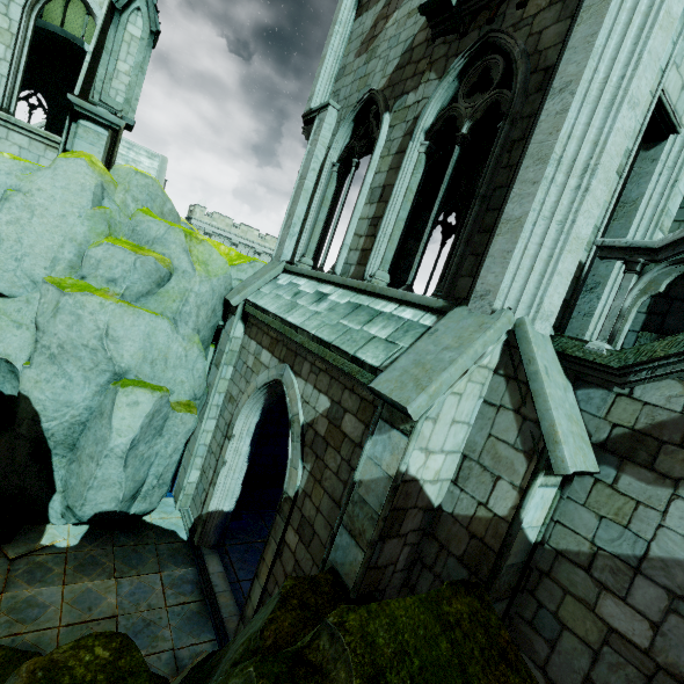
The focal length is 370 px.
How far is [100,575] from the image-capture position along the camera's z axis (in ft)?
25.3

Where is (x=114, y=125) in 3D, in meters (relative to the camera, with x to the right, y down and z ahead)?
(-5.59, -5.30, 9.02)

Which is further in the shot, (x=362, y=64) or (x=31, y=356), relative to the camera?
(x=362, y=64)

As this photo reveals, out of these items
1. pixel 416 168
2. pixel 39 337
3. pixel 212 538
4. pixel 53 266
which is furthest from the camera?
pixel 212 538

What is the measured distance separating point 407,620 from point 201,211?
47.2 meters

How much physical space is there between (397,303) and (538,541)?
3865mm

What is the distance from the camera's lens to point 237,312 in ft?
31.9

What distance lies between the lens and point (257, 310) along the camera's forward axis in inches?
356

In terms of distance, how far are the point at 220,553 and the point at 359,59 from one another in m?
13.1

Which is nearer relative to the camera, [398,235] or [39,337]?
[398,235]

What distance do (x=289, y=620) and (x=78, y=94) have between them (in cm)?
1149

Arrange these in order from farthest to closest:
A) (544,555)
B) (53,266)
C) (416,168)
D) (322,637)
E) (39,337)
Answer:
(53,266) > (39,337) > (416,168) > (544,555) > (322,637)

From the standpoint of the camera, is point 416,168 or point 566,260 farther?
point 416,168

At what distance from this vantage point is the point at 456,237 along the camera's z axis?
9.64 meters

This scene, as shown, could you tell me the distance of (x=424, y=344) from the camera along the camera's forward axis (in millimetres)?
4779

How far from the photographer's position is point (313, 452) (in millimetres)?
6348

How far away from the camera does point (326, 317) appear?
6.99 meters

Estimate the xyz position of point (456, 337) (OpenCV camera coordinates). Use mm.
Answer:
(1406, -52, 4620)

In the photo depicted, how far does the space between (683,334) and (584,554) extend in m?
2.61

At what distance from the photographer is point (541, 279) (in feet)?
15.0

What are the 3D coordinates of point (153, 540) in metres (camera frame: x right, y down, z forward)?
(-4.70, 4.95, 9.08)

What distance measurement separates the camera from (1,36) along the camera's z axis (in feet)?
36.1

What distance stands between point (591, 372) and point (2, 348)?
1102 cm
